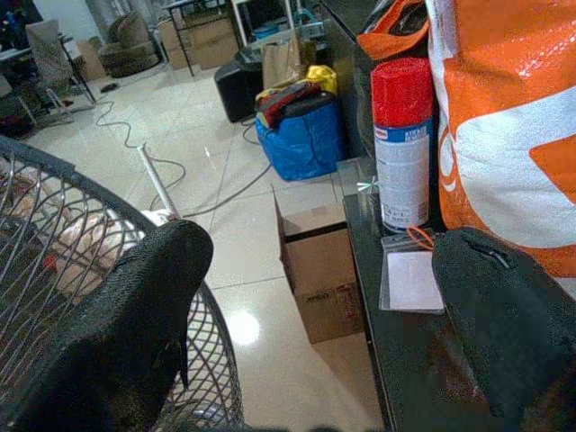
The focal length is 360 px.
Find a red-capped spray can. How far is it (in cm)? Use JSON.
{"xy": [402, 90], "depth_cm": 33.5}
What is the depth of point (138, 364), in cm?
6.3
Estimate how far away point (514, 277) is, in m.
0.068
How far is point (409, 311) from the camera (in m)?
0.361
